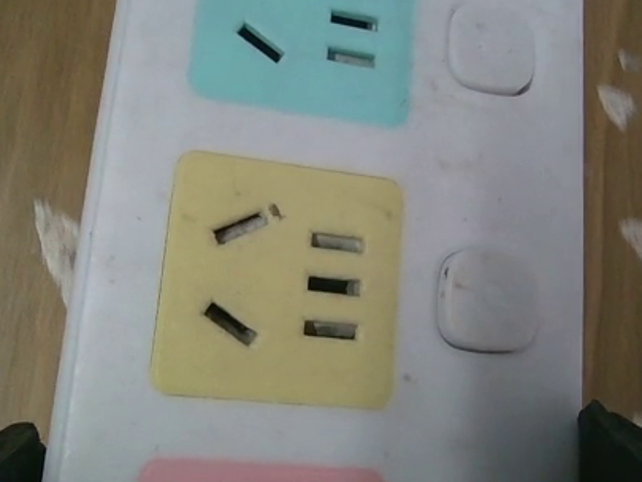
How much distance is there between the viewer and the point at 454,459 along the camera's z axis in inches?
3.50

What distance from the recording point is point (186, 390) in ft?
0.27

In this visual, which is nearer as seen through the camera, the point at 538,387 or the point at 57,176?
the point at 538,387

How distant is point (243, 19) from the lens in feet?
0.31

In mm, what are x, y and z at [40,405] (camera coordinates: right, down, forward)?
(-50, 29, 110)

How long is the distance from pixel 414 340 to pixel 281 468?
0.085 feet

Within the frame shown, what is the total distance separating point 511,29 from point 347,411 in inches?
2.65

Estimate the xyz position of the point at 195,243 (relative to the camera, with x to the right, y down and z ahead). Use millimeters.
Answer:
(-18, 0, 87)

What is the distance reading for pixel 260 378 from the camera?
0.09 m

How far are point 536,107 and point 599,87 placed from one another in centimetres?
4.9

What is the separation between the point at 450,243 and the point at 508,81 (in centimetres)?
2.9

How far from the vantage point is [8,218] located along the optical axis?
0.11 m

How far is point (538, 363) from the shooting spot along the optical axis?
94 millimetres

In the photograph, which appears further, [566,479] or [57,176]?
[57,176]

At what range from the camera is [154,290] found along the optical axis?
0.278 ft

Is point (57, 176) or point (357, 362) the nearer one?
point (357, 362)

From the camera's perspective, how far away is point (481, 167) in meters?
0.10

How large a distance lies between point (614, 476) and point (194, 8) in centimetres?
8.9

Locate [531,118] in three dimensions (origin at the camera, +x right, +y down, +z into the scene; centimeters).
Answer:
(3.4, -2.0, 10.1)

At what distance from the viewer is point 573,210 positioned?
0.10 m

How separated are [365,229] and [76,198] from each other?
59 mm
